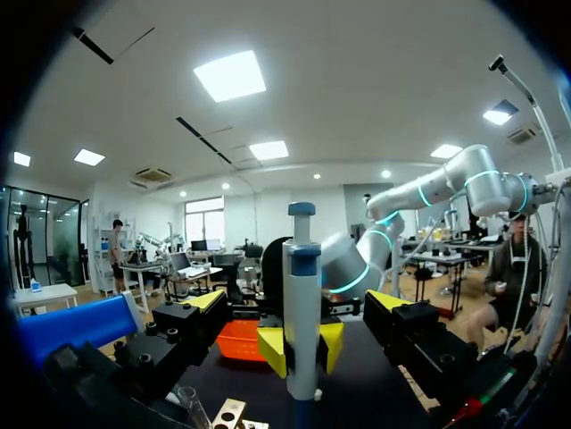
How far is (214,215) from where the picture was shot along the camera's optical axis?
547.2 centimetres

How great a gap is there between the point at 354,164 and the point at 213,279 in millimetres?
4526

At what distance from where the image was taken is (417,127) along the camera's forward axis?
7.507 feet

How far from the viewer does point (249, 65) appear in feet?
3.94

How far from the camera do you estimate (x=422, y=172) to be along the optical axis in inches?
167.38

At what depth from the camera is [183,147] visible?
2.51 metres

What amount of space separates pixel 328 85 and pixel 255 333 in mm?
2230

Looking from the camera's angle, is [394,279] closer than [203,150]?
Yes

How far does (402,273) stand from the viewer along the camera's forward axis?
156.52 inches

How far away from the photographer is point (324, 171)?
4.27 metres

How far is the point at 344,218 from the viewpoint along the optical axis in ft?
17.53

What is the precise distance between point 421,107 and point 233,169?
370.2 centimetres

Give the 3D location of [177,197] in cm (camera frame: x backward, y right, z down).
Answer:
(-491.5, -356.5, -80.9)

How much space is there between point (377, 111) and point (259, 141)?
187.3 centimetres

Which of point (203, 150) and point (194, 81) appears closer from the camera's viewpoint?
point (194, 81)

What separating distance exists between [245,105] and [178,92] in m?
0.82

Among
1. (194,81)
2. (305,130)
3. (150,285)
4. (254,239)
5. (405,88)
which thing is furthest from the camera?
(254,239)

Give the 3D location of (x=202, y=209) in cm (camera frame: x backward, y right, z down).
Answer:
(-549.1, -293.4, -44.9)

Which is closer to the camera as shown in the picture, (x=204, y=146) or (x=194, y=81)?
(x=194, y=81)

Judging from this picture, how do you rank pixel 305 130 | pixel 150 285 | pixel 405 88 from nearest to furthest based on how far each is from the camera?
pixel 405 88, pixel 305 130, pixel 150 285

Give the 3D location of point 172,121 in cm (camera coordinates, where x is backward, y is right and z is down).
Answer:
(-178.5, -156.1, -131.2)

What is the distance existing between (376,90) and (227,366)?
257.8 cm

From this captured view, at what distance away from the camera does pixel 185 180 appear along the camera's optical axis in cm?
395.3
